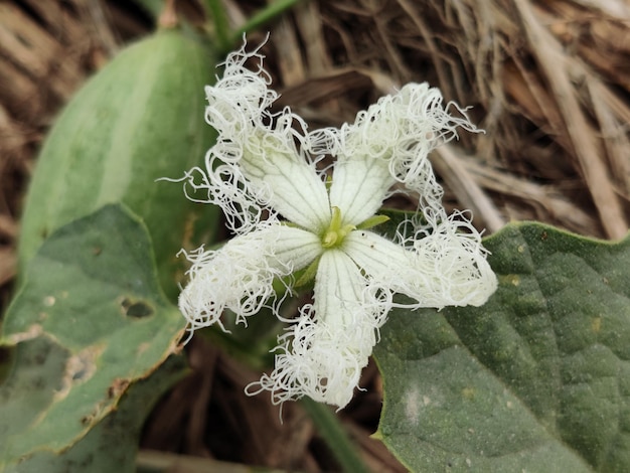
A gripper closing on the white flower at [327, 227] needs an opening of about 2.1 inches.
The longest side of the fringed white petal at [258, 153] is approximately 1.1 inches.
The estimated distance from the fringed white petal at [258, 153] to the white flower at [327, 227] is 0.6 inches.
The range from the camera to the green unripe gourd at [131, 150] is 7.9 inches.
